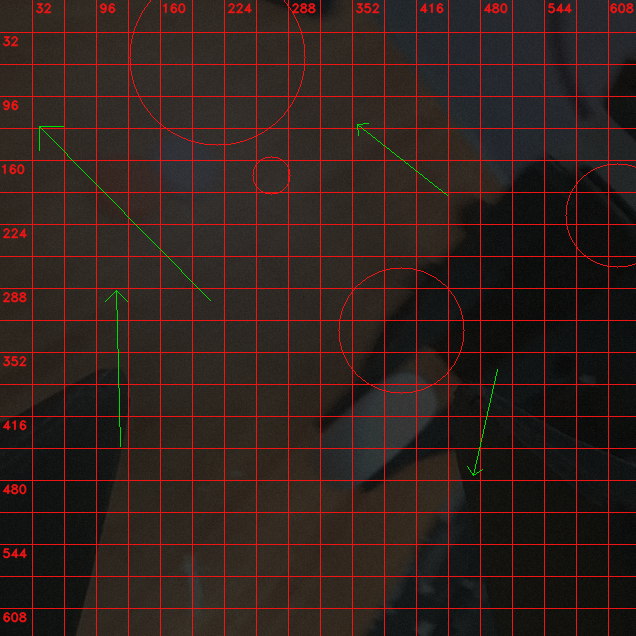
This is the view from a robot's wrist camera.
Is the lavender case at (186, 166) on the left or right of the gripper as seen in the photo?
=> left
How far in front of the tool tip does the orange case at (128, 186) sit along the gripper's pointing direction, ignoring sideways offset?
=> approx. 24.5 centimetres
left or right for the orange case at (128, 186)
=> left
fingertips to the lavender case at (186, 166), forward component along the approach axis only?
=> approx. 28.3 centimetres
